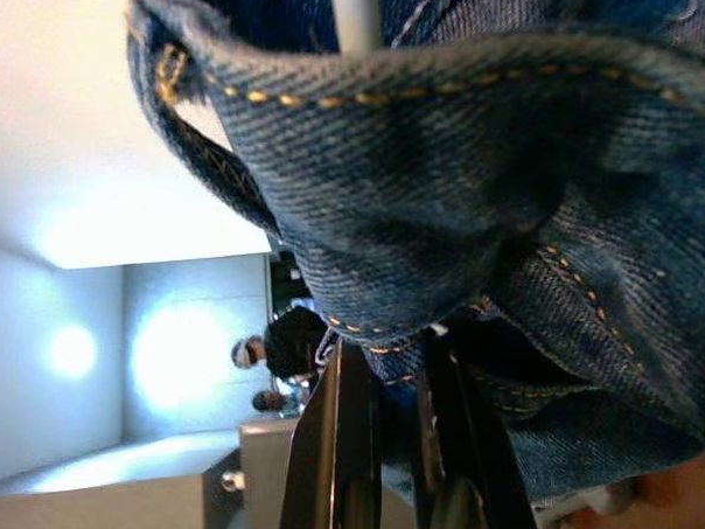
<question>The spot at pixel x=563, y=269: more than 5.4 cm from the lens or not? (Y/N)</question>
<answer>Y</answer>
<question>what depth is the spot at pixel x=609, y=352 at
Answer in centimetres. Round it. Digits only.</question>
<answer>7</answer>
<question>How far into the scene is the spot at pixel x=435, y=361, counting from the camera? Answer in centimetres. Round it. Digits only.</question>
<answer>8</answer>
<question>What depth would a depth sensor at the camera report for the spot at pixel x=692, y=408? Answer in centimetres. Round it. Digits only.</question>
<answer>7</answer>
